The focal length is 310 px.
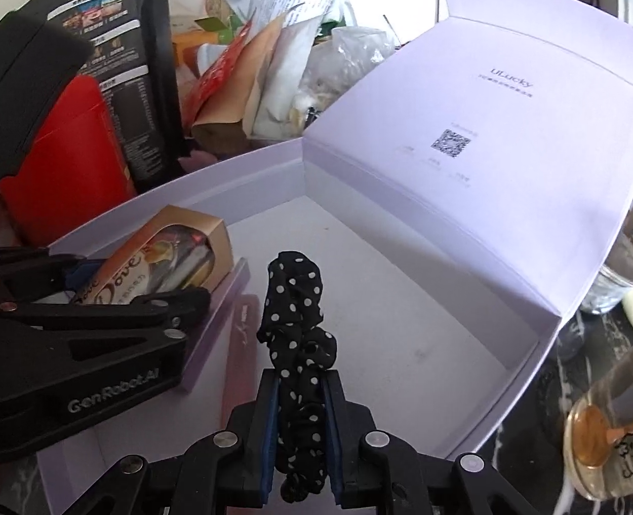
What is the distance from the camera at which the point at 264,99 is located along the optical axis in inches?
10.68

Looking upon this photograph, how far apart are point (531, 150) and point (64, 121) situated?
27.9 cm

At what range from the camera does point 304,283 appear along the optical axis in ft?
0.418

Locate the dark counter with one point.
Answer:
[559,483]

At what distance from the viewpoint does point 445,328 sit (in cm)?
17.2

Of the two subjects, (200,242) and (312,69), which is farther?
(312,69)

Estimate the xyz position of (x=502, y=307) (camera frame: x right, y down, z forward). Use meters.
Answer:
(0.099, 0.023, 0.143)

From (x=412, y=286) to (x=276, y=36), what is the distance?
0.891ft

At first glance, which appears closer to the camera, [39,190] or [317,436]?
[317,436]

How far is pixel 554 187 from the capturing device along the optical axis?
13.2cm

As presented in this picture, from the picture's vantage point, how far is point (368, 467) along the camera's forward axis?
0.067 meters

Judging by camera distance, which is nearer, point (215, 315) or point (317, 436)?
point (317, 436)

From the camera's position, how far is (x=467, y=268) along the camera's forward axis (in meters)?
0.156

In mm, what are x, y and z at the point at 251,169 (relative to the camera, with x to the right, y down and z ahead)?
(-49, -68, 229)

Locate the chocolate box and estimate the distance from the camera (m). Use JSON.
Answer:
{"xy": [164, 259], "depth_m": 0.141}

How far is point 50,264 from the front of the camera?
113mm

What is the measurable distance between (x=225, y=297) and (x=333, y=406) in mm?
103

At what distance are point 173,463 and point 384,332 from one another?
0.134 meters

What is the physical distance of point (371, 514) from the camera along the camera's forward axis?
0.101 metres
